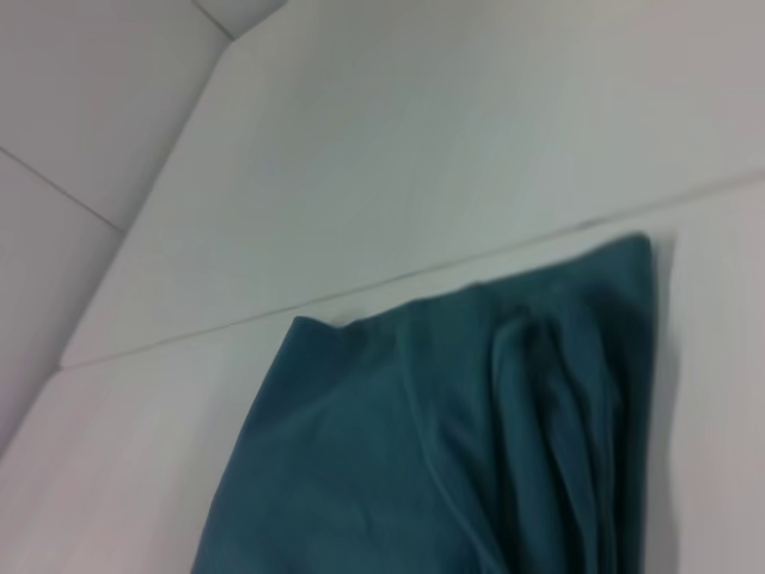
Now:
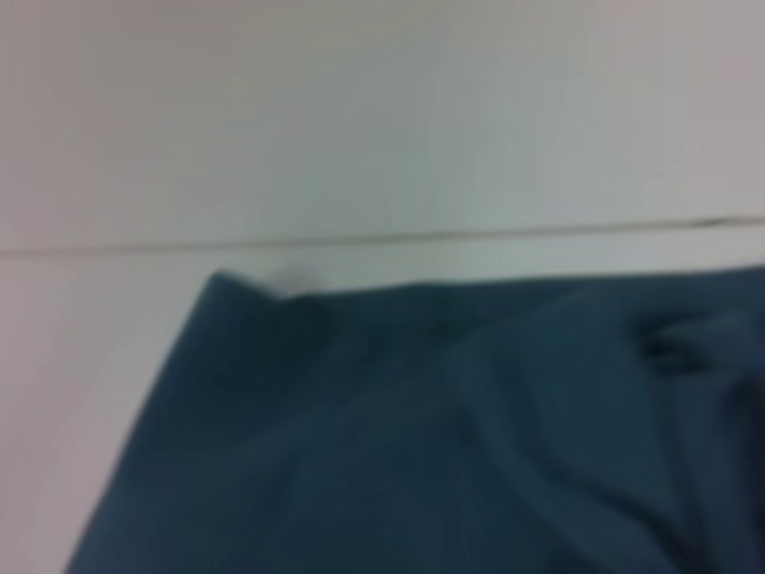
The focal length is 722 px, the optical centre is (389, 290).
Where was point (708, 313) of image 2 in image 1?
[567, 291]
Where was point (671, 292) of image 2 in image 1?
[549, 281]
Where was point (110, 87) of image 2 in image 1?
[251, 213]
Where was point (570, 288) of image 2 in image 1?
[494, 291]
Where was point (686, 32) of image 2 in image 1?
[586, 92]
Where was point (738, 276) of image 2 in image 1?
[588, 263]
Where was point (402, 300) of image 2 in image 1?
[401, 319]
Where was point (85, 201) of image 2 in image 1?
[236, 293]
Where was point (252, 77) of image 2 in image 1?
[330, 186]
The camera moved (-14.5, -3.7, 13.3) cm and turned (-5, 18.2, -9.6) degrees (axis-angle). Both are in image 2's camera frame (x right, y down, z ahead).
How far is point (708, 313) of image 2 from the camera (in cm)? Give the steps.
Same point in image 1: (567, 291)
Lens distortion: small
With the camera's turn undone = (567, 291) rotated by (5, -18.2, 9.6) degrees = (338, 238)
Parallax in x = 338 - 708 = -370 px
Pixels from centre = 338 - 389 = -51 px
Depth = (focal length × move right - pixels from centre × move ahead) / parallax = (722 × (-14.5) - (-51) × 13.3) / (-370) = (-10469 - (-678.3)) / (-370) = -9790.7 / (-370) = 26.5 cm
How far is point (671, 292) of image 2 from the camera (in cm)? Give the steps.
Same point in image 1: (549, 281)
Lens distortion: small
With the camera's turn undone = (549, 281) rotated by (5, -18.2, 9.6) degrees = (323, 226)
Parallax in x = 323 - 671 = -348 px
Pixels from centre = 323 - 389 = -66 px
Depth = (focal length × move right - pixels from centre × move ahead) / parallax = (722 × (-14.5) - (-66) × 13.3) / (-348) = (-10469 - (-877.8)) / (-348) = -9591.2 / (-348) = 27.6 cm
